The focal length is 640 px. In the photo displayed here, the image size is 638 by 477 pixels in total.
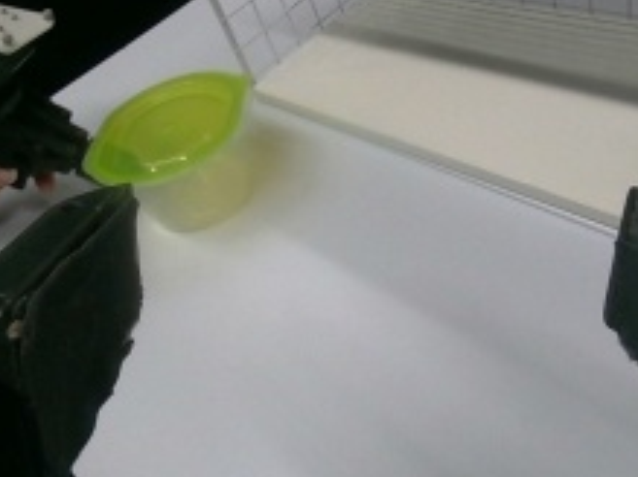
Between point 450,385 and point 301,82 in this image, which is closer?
point 450,385

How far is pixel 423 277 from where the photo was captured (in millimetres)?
327

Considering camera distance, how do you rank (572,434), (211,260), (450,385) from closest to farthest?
(572,434) < (450,385) < (211,260)

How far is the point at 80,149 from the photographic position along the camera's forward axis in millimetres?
425

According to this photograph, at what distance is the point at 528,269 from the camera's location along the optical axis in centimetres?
31.1

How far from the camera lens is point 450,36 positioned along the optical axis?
43.8 centimetres

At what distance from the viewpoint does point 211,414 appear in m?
0.311

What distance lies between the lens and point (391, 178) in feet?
1.251

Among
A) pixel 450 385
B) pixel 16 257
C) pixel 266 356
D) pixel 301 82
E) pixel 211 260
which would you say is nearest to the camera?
pixel 16 257

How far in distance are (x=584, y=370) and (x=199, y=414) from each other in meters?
0.177

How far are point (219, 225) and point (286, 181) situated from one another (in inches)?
2.02

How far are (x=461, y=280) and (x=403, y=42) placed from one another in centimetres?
21.1

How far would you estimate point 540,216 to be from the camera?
0.330 m

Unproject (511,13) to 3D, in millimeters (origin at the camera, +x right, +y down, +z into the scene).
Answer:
(135, -159, 435)

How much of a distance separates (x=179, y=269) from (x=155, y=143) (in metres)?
0.088

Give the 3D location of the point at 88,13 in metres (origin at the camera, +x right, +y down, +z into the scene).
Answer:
(-0.455, -0.447, 1.215)

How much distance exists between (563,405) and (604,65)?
0.696 ft

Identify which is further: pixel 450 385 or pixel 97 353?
pixel 450 385

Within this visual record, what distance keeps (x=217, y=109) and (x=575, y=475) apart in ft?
0.944

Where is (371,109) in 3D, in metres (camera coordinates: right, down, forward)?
(0.034, -0.085, 0.411)

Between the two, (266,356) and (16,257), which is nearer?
(16,257)

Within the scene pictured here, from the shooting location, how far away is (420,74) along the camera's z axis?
16.53 inches

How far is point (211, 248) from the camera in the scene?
389 mm
